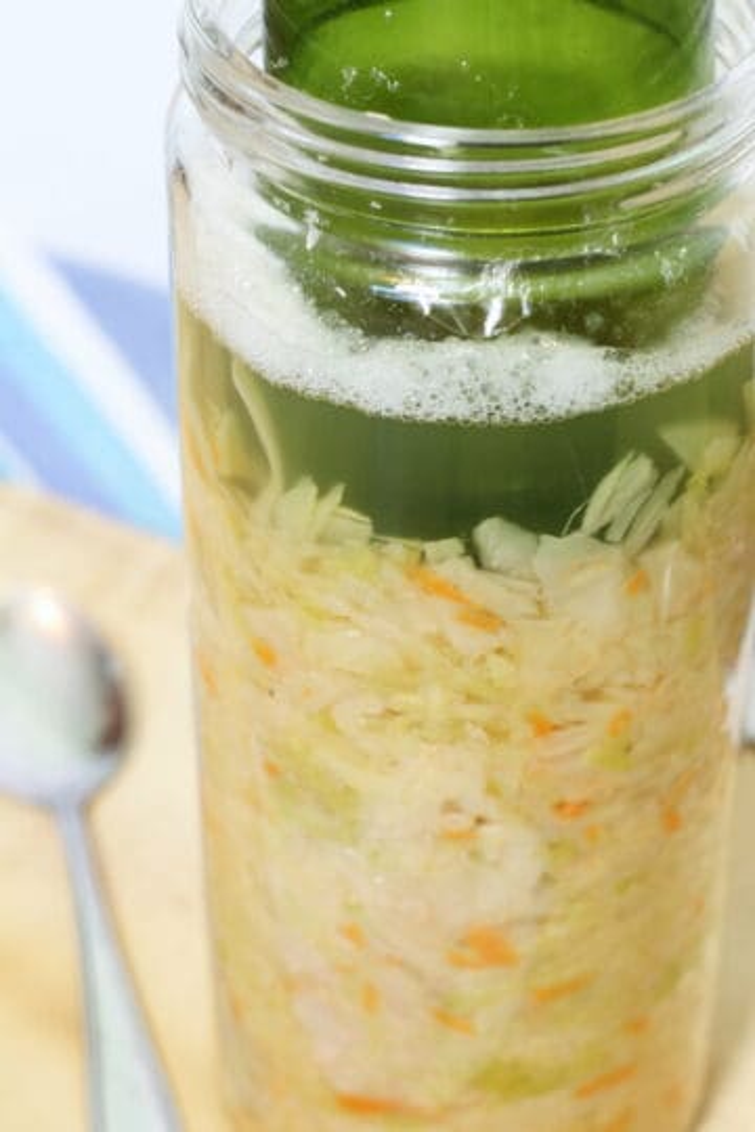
What is the depth value of the orange carrot shred at pixel column 483, row 950?
A) 19.4 in B) 35.5 in
Answer:
A
Measure longest side of the shredded carrot at pixel column 370, row 1105.
Answer:
0.5 in
Guess the length of the orange carrot shred at pixel column 483, row 950.
Answer:
0.4 in
